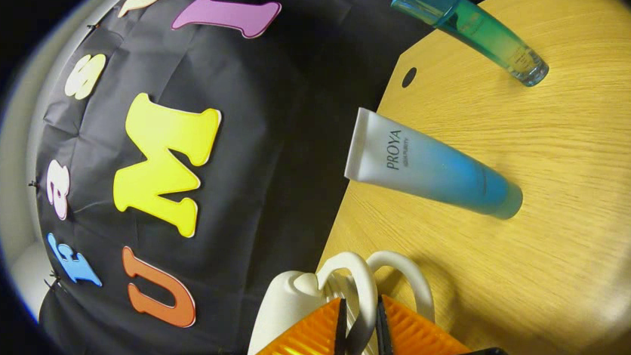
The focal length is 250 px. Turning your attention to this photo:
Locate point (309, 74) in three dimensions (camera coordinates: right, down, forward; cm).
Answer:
(-2.4, -25.9, 48.8)

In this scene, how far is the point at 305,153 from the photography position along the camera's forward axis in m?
0.505

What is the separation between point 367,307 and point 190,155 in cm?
50.8

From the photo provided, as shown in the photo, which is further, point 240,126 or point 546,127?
point 240,126

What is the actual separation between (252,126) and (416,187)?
0.450 m

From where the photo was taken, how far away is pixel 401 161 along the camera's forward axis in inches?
3.74

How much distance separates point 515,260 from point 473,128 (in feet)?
0.471

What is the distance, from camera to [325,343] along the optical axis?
0.079 metres

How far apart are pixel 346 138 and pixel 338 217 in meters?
0.197

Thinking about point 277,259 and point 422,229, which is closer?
point 422,229

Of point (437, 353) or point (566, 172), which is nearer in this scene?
point (437, 353)

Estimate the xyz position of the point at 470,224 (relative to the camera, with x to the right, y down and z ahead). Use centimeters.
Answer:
(11.7, 4.0, 15.0)

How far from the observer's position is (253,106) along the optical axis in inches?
19.13

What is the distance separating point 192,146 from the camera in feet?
1.589

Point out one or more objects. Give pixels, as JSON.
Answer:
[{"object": "light wood-grain table", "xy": [597, 171]}]

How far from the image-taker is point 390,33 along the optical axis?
1.571ft

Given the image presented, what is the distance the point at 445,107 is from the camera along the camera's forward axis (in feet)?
0.796

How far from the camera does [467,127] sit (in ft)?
0.635
